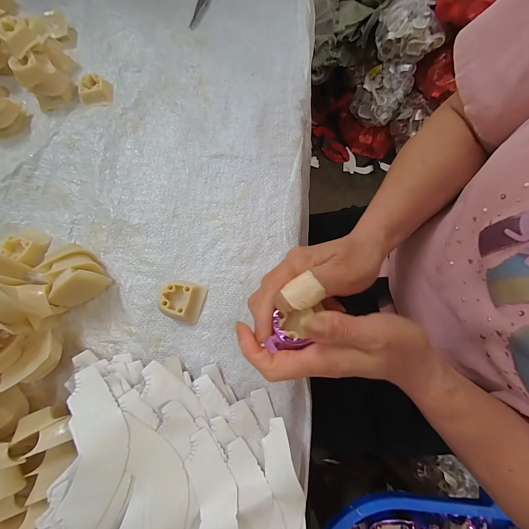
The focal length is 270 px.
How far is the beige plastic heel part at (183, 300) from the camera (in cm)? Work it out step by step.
Edges: (159, 293), (203, 308)
Physical size ≈ 4.6 cm
Size in pixels = √((203 - 159)² + (308 - 293)²) = 46 px
Depth = focal length × physical size / size in pixels = 270 × 4.6 / 46 = 27.0 cm
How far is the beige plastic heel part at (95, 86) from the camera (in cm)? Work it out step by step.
Edges: (77, 89), (113, 89)
Physical size ≈ 4.6 cm
Size in pixels = 113 - 77 = 36 px
Depth = focal length × physical size / size in pixels = 270 × 4.6 / 36 = 34.5 cm
